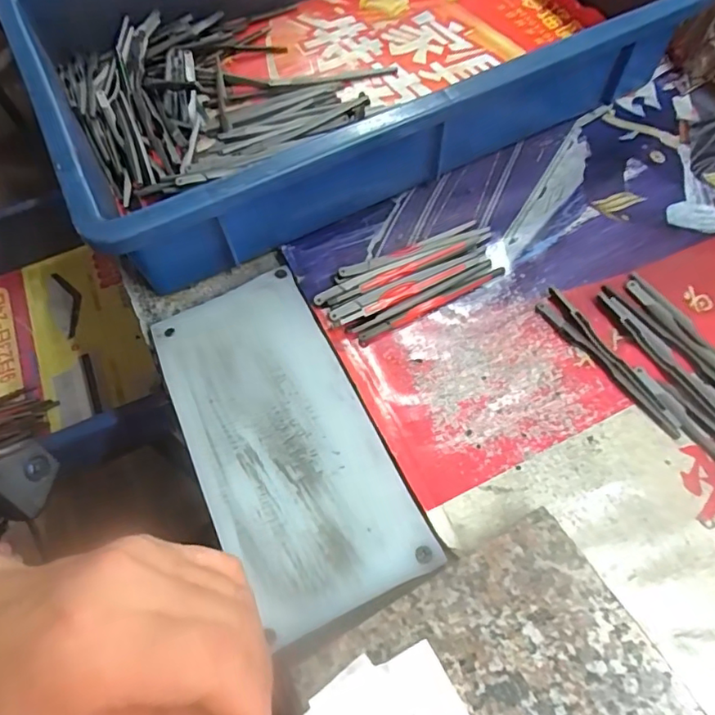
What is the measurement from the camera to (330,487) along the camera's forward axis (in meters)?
0.281

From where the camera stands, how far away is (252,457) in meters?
0.291

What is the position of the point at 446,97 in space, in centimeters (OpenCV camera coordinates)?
(5.1, -14.9, 31.8)

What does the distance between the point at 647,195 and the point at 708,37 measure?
13.5 cm

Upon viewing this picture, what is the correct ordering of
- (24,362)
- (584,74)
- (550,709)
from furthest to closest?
(24,362) → (584,74) → (550,709)

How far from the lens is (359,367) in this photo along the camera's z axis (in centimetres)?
32.0

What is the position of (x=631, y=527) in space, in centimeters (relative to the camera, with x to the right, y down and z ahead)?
(13.4, 8.3, 27.0)

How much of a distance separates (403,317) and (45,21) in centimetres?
40.0

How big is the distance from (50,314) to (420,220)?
423mm

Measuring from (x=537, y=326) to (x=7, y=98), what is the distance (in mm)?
1827

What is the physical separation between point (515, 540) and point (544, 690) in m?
0.057

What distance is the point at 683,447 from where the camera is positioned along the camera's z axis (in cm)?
28.9

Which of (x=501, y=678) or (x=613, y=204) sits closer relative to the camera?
(x=501, y=678)

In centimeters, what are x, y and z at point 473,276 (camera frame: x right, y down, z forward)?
(7.3, -5.1, 34.8)

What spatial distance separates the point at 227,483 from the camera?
0.287 metres

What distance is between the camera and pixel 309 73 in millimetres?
451

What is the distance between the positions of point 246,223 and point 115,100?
0.650ft

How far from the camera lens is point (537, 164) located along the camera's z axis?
0.394 meters

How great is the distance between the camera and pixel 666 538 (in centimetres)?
26.7

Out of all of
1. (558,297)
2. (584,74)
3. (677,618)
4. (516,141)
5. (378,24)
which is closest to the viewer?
(677,618)

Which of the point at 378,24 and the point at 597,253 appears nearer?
the point at 597,253

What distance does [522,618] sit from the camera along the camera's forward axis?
0.232 m

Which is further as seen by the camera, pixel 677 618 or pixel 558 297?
pixel 558 297
